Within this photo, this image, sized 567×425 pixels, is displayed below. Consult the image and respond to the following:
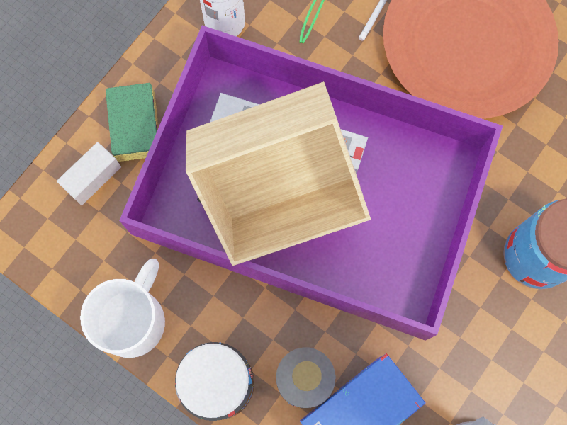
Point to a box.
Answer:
(369, 399)

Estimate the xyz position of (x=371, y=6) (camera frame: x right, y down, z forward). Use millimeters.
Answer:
(117, -273, 1061)

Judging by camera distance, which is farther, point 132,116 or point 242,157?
point 132,116

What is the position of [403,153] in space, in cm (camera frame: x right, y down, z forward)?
(15.2, -7.5, 101.0)

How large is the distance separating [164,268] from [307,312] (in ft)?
0.601

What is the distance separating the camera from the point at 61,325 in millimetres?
1561

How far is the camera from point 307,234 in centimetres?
87.7

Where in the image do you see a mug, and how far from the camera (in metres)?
[124, 314], 0.959 metres

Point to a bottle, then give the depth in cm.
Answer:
(305, 377), 81.8 cm

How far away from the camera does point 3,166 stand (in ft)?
5.372

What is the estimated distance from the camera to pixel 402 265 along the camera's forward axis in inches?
38.40

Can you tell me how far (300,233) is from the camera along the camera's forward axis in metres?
0.884

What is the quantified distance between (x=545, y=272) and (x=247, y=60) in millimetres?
440

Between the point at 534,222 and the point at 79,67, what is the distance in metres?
1.124

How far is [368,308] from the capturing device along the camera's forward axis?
891mm

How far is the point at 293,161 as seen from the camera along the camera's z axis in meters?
0.917

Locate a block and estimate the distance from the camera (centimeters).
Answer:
(89, 173), 96.7 centimeters

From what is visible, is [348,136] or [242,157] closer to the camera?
[242,157]

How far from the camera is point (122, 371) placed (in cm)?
154.0

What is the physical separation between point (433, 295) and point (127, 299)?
368 millimetres

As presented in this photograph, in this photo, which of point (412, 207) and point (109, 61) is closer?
point (412, 207)
